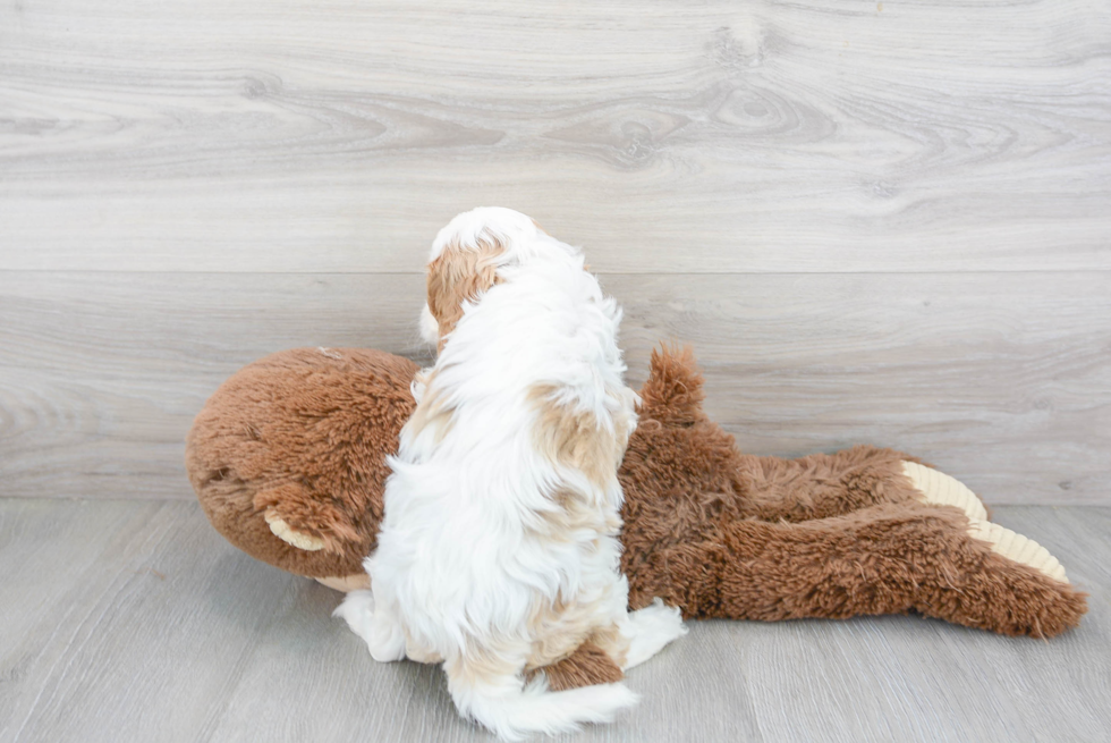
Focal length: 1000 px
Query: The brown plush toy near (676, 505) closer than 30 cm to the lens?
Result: No.
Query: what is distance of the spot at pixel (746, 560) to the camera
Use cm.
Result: 57.8 cm.
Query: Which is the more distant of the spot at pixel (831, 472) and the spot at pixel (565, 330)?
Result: The spot at pixel (831, 472).
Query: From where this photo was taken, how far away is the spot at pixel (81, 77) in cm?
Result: 62.5 cm.
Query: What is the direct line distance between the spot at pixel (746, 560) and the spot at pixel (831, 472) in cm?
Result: 10.8 cm.
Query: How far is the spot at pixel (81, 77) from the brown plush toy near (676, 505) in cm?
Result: 45.4 cm.
